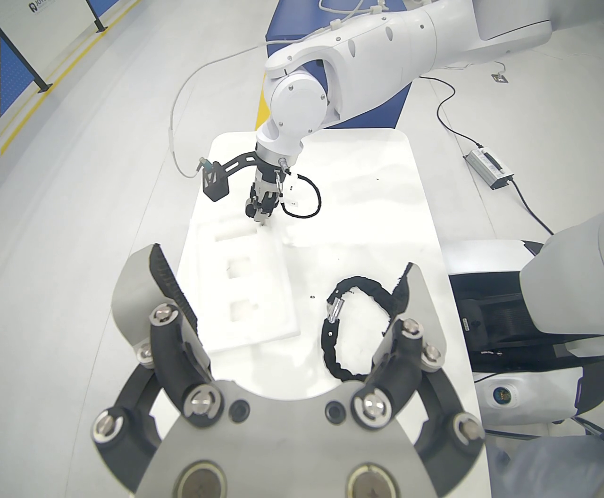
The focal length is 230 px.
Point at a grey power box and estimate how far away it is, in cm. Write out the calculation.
Location: (493, 171)
Endpoints: (473, 150), (505, 184)
Span in the image = √((505 − 473)² + (184 − 150)²) = 47 px
True span ≈ 28.1 cm
Distance = focal length × true span / span in the image = 230 × 28.1 / 47 = 137.5 cm
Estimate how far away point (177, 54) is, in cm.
218.7
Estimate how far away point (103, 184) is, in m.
1.474
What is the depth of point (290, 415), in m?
0.058
